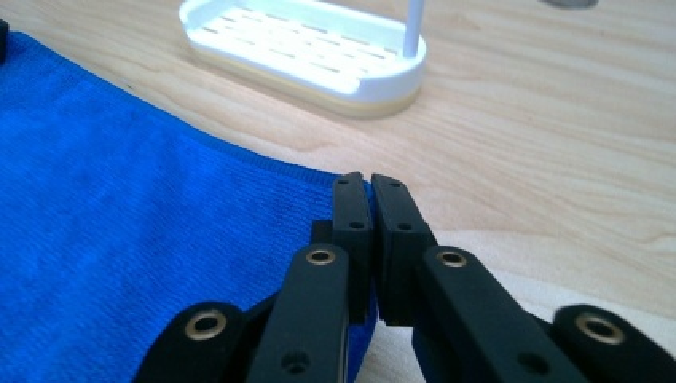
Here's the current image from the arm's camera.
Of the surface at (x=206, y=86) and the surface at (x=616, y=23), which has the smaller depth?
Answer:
surface at (x=206, y=86)
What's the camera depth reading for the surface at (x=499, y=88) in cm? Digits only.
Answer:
20.8
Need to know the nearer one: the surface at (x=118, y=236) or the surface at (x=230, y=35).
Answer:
surface at (x=118, y=236)
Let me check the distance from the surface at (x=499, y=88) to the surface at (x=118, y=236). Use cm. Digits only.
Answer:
21.4
